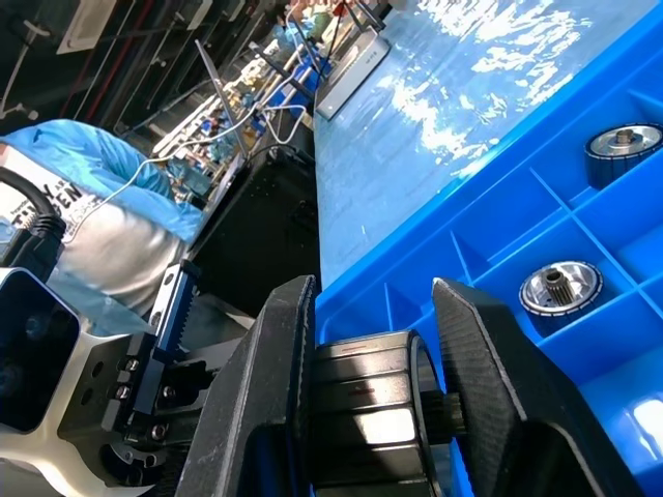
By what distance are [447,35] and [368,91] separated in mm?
223

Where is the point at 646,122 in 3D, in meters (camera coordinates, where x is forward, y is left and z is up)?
(0.207, -0.163, 0.066)

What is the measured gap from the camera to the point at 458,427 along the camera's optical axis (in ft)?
0.245

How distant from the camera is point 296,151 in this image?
80.6 centimetres

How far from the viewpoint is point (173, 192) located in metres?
1.101

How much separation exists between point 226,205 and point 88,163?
37.3 cm

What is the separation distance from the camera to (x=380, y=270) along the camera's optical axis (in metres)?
0.259

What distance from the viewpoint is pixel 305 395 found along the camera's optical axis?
2.73 inches

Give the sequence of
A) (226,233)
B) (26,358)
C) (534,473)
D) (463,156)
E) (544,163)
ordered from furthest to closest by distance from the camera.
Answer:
(226,233) > (463,156) > (544,163) > (26,358) > (534,473)

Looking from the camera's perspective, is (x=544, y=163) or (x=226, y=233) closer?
(x=544, y=163)

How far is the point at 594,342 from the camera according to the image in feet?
0.539

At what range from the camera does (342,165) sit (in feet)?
2.199

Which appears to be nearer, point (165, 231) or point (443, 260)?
point (443, 260)

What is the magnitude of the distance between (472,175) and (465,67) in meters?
0.332

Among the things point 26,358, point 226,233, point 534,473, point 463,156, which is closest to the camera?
point 534,473

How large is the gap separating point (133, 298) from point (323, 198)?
630 millimetres

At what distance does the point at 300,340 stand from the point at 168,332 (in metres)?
0.101

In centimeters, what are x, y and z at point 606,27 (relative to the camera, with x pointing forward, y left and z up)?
(32.2, -22.3, 17.9)

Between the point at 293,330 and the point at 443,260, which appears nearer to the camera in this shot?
the point at 293,330

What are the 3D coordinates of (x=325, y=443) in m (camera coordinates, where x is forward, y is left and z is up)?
(0.073, 0.000, -0.034)

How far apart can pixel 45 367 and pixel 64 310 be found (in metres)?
0.019

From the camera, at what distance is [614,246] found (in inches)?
7.79

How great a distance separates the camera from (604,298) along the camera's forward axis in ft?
0.588
